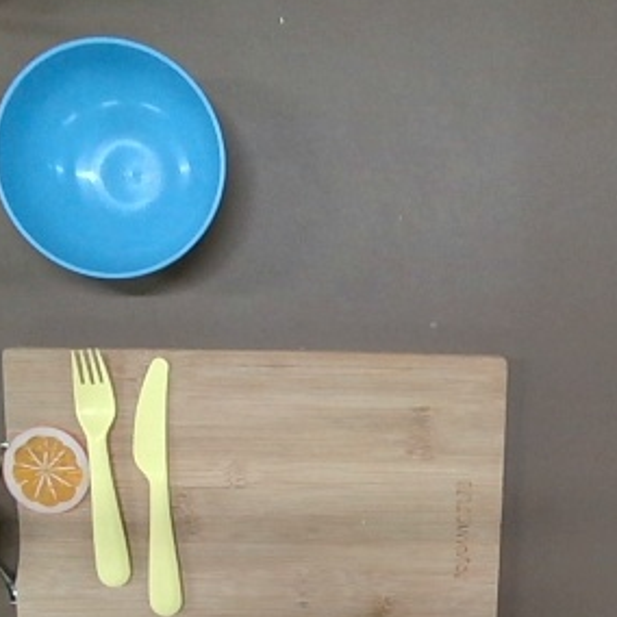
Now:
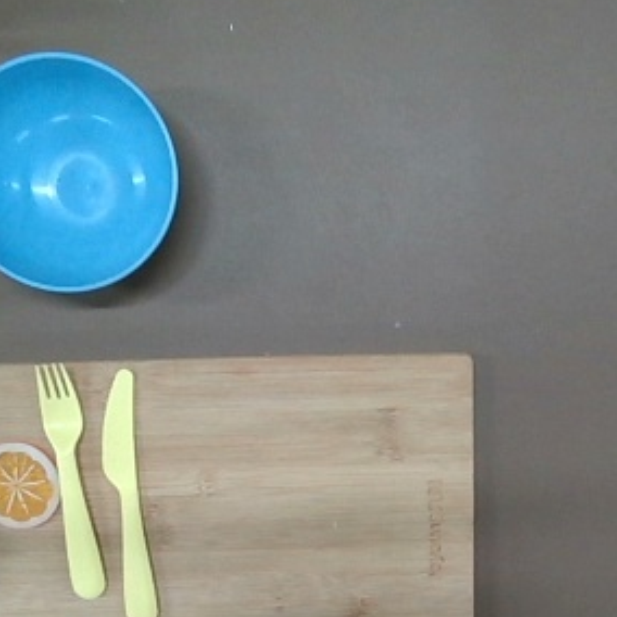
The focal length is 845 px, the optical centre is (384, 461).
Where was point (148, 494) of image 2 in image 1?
[178, 484]
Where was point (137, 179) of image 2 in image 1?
[183, 168]
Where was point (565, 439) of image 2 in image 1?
[596, 446]
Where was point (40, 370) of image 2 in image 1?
[75, 355]
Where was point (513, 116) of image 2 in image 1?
[559, 121]
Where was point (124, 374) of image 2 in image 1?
[159, 363]
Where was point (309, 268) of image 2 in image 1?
[349, 264]
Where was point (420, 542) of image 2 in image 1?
[447, 542]
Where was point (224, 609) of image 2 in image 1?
[249, 602]
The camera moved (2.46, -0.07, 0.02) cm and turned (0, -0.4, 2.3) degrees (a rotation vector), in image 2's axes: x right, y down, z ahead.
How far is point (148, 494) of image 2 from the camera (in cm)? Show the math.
Same point in image 1: (178, 484)
Lens distortion: small
Corrected for the turn = (178, 484) rotated by (0, 0.4, -2.3) degrees = (185, 492)
Disparity in x = 185 - 148 = 37 px
Pixels from centre = 185 - 384 = -199 px
Depth = (focal length * move right - pixels from centre * move ahead) / disparity = (845 * 2.46 - (-199) * 0.02) / 37 = (2078.7 - (-3.98)) / 37 = 2082.68 / 37 = 56.3 cm
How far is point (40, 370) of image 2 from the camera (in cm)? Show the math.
Same point in image 1: (75, 355)
Lens distortion: small
Corrected for the turn = (75, 355) rotated by (0, 0.4, -2.3) degrees = (78, 368)
Disparity in x = 78 - 40 = 38 px
Pixels from centre = 78 - 384 = -306 px
Depth = (focal length * move right - pixels from centre * move ahead) / disparity = (845 * 2.46 - (-306) * 0.02) / 38 = (2078.7 - (-6.12)) / 38 = 2084.82 / 38 = 54.9 cm
